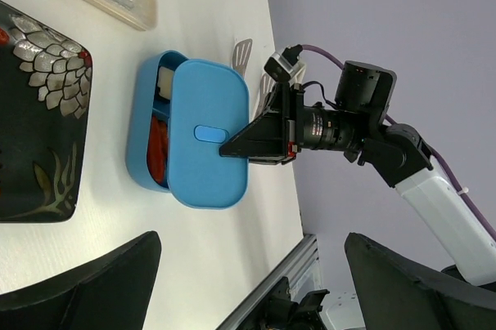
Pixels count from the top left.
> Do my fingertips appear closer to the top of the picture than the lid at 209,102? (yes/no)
no
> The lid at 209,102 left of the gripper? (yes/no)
yes
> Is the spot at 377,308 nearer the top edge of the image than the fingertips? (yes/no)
no
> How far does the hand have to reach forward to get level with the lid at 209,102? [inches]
11 inches
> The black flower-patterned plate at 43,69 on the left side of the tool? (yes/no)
yes
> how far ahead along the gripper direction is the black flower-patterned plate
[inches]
9 inches
